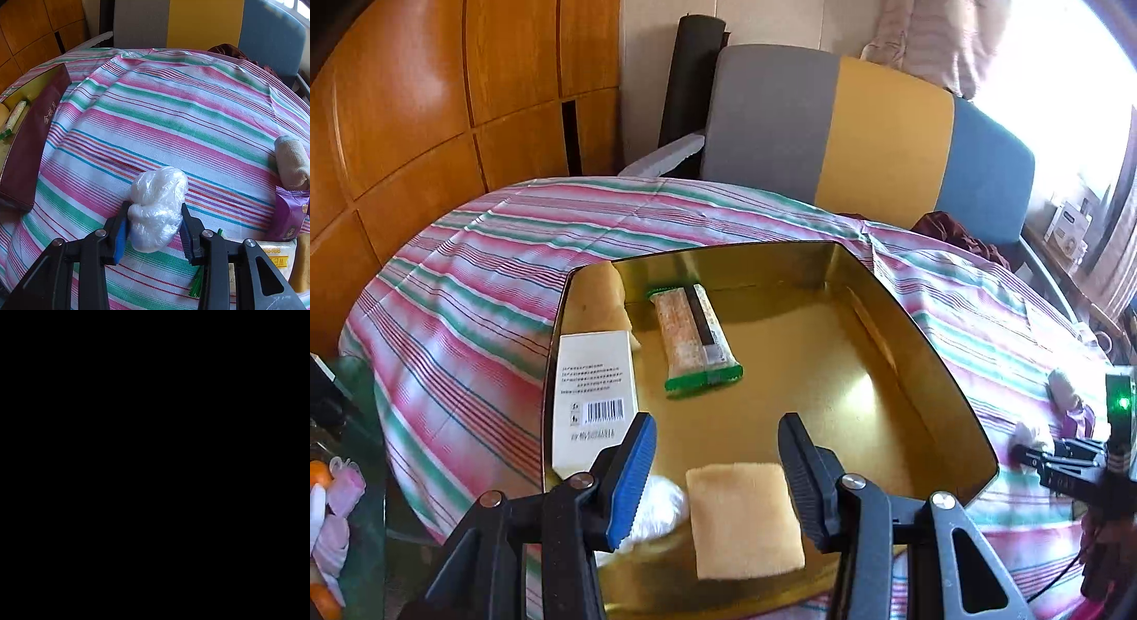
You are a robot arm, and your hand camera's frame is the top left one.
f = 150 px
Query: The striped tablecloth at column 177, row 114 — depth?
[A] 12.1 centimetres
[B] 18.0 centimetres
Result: B
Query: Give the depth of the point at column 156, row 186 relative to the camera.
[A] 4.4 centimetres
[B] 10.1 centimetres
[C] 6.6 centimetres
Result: B
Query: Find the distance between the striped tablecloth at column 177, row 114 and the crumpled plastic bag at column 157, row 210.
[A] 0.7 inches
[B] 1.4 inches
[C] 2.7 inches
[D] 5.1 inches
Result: D
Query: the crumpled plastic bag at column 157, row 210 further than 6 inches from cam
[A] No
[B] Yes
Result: A
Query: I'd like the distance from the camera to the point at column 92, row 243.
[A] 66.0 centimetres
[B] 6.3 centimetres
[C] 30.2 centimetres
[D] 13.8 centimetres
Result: B
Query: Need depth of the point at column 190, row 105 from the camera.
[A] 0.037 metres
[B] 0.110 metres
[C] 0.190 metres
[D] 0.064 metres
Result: C
